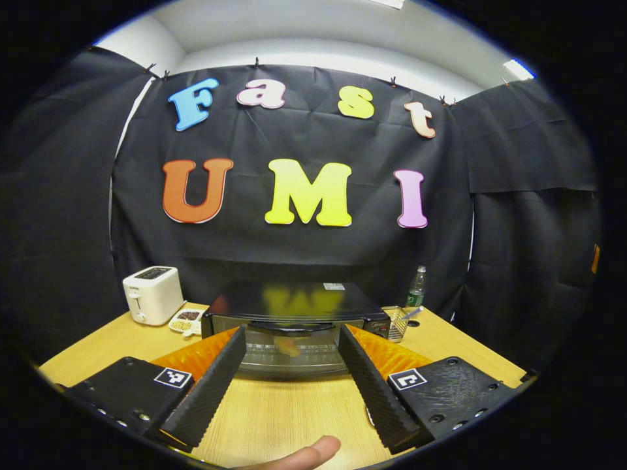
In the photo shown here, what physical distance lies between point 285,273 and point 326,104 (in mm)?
836

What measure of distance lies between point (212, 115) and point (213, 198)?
43.7 cm

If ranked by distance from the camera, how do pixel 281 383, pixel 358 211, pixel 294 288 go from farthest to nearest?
pixel 358 211
pixel 294 288
pixel 281 383

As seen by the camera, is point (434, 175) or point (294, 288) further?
point (434, 175)

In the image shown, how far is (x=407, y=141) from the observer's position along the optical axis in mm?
817

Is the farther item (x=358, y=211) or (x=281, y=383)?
(x=358, y=211)

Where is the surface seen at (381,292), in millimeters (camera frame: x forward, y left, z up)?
(806, -287, -270)

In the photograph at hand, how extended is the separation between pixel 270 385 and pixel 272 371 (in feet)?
0.143

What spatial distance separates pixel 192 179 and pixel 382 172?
757 mm

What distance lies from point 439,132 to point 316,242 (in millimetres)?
909

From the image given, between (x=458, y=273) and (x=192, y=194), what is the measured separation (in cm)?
126.0

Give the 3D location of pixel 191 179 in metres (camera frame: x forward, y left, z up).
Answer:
(0.678, 0.466, 0.247)

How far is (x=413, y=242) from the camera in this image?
2.666 feet

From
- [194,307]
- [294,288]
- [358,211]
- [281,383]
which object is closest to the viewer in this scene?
[281,383]

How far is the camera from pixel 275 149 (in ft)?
2.406

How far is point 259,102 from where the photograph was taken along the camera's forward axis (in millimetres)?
709

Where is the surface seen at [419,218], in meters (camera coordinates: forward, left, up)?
(0.812, -0.457, 0.083)

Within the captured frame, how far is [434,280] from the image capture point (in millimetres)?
835

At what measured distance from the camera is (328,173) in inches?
29.83

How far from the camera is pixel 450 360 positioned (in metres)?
0.069

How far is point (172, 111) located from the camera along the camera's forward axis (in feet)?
2.068

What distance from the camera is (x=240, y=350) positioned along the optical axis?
0.397 feet

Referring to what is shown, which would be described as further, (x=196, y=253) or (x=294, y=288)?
(x=196, y=253)
